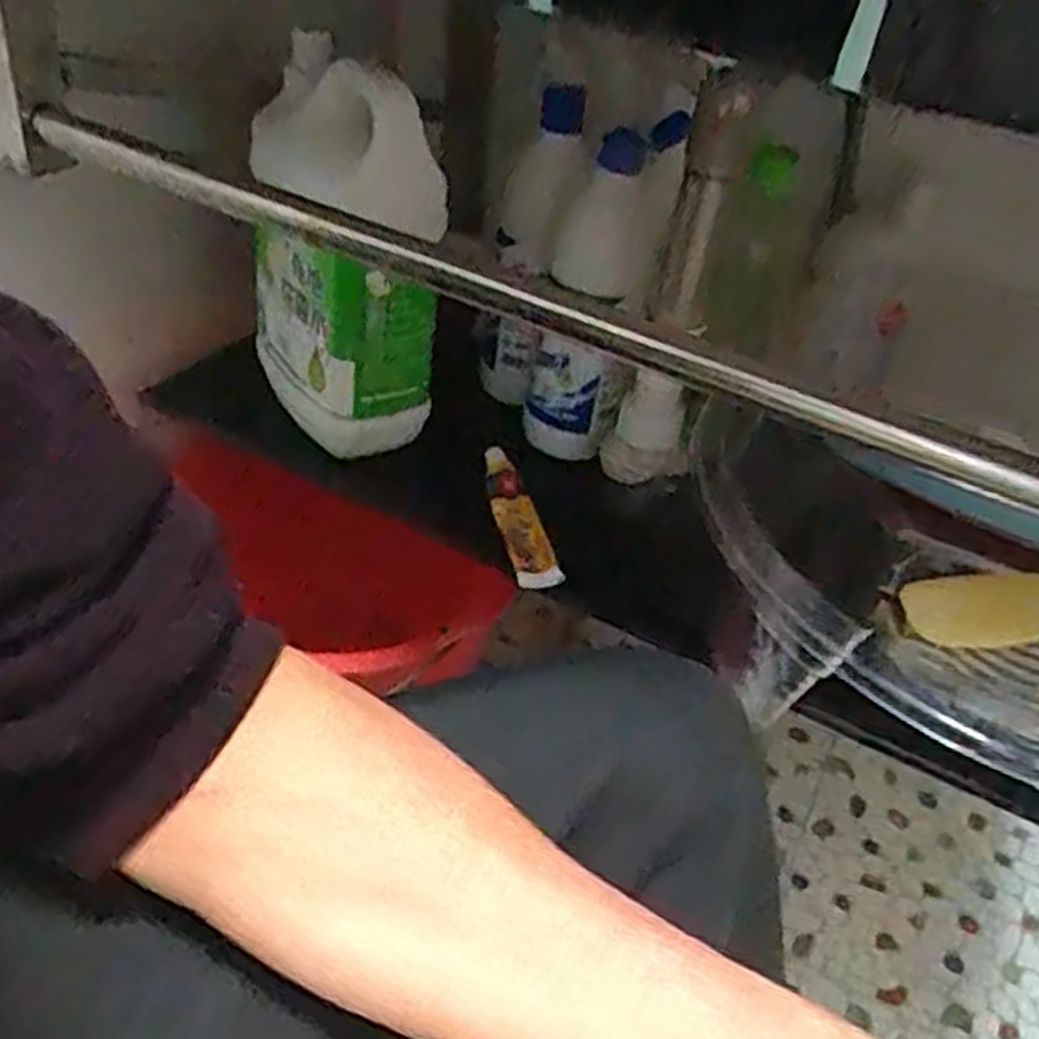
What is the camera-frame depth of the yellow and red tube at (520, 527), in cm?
62.0
